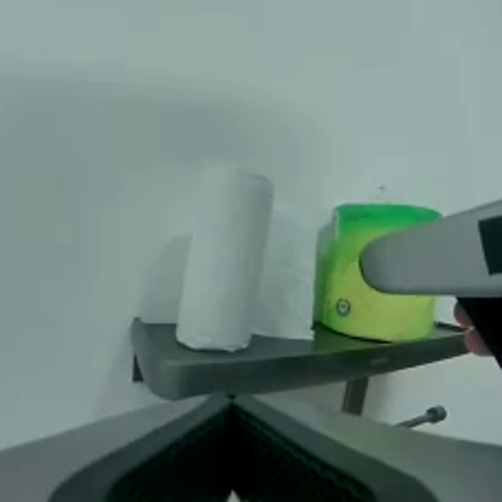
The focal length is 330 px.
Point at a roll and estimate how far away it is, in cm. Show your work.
Location: (234, 203)
Endpoints: (191, 254), (260, 265)
Span in pixels = √((260 − 191)² + (265 − 254)²) = 70 px
Real span ≈ 4.1 cm
Depth = focal length × real span / span in pixels = 330 × 4.1 / 70 = 19.3 cm
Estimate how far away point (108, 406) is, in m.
0.224
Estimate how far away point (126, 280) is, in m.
0.231
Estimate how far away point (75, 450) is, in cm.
6.9
